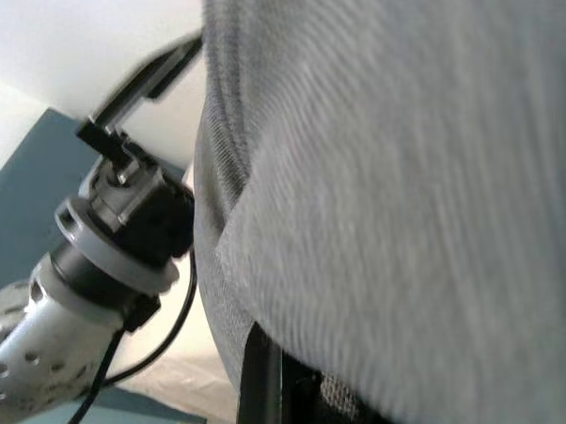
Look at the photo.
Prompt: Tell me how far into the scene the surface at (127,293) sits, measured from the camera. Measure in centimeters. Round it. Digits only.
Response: 18

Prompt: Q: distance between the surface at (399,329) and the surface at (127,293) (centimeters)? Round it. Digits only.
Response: 15

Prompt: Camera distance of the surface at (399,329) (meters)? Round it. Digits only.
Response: 0.06

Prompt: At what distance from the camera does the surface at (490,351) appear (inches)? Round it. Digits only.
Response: 2

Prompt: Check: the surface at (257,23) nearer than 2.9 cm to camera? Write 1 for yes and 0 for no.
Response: 0

